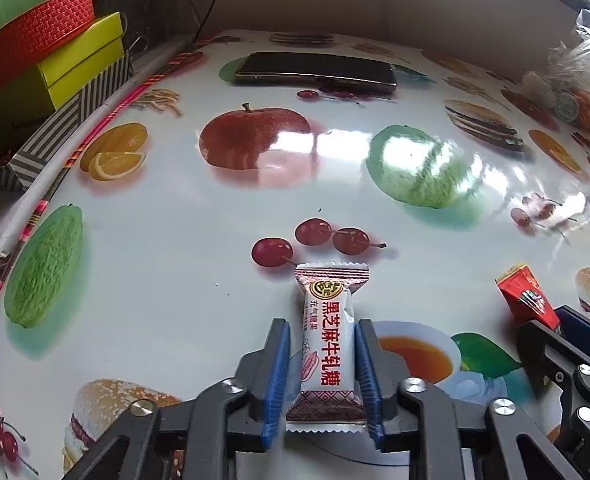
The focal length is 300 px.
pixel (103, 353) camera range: 11.9 centimetres.
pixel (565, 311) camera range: 11.0 centimetres.
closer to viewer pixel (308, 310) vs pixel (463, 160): Pixel (308, 310).
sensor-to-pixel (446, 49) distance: 38.0 centimetres.
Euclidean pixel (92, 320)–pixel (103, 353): 2.0 centimetres.
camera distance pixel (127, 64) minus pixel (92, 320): 17.6 centimetres.
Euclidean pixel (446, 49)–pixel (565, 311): 46.2 centimetres.
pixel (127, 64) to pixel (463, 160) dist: 40.8 centimetres.
